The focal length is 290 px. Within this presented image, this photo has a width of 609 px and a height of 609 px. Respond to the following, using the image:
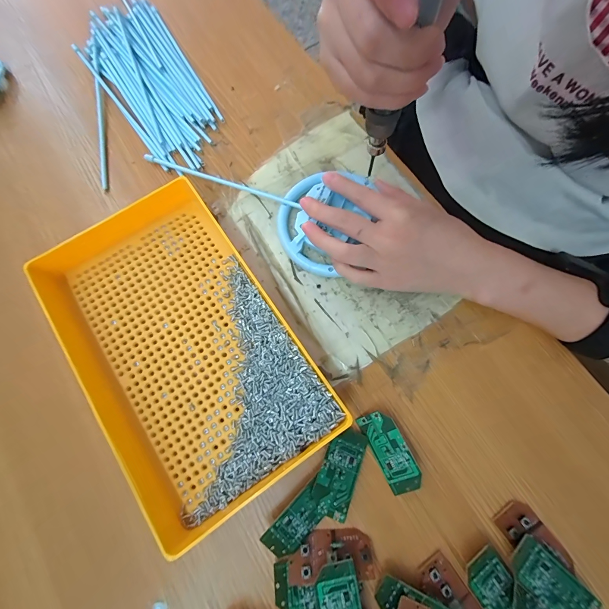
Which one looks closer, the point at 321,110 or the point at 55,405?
the point at 55,405

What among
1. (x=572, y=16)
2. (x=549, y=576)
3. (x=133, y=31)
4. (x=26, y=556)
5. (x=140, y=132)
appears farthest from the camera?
(x=133, y=31)

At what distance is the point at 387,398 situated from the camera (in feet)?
0.80

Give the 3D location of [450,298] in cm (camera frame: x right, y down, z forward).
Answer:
(13.1, -0.5, 26.1)

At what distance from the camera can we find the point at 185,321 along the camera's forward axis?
247mm

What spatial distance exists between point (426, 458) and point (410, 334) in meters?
0.10

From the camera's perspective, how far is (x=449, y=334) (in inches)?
10.06

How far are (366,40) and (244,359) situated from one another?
0.21 meters

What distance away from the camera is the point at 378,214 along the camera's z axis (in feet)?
0.77

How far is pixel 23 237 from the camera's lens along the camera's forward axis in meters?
0.28

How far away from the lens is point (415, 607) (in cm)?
19.8

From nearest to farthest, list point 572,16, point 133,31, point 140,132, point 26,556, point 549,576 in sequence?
point 572,16 → point 549,576 → point 26,556 → point 140,132 → point 133,31

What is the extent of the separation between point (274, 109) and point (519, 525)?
43.3cm

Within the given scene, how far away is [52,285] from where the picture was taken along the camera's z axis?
0.796 ft

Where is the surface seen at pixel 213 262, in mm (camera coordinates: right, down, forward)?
(-82, -38, 262)

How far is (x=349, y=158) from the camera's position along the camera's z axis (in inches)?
11.79

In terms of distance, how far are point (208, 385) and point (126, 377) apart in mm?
68

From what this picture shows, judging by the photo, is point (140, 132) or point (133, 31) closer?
point (140, 132)

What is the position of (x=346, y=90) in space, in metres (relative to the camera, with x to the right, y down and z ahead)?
(0.025, -0.127, 0.172)

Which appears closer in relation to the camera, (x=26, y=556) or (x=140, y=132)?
(x=26, y=556)

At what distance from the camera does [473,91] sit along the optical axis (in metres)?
0.27

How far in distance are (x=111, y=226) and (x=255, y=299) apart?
13.8 centimetres

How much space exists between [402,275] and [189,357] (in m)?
0.19
